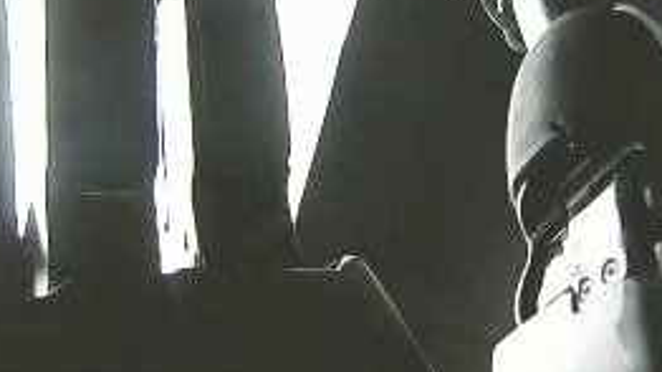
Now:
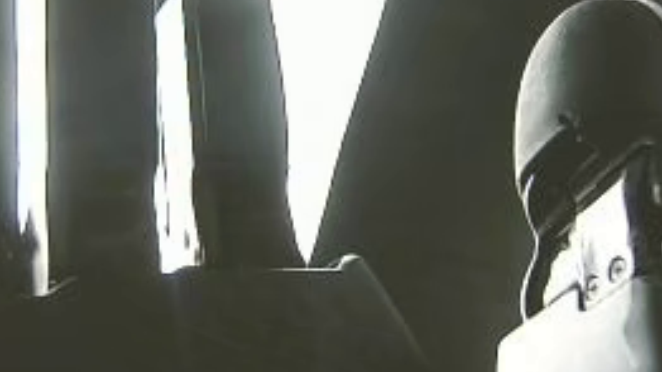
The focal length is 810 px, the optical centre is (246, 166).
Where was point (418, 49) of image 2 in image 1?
[365, 157]
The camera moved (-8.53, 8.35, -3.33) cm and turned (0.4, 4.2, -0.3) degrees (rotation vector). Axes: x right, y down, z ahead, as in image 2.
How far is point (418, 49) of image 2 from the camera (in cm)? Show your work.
Same point in image 1: (365, 157)
Lens distortion: small
With the camera's turn undone = (365, 157) rotated by (-0.4, -4.2, 0.3) degrees = (305, 163)
Disparity in y = 163 - 49 = 114 px
Pixels from centre = 163 - 166 = -3 px
Depth = (focal length * move down - pixels from centre * move ahead) / disparity = (810 * 8.35 - (-3) * (-3.33)) / 114 = (6763.5 - 9.99) / 114 = 6753.51 / 114 = 59.2 cm
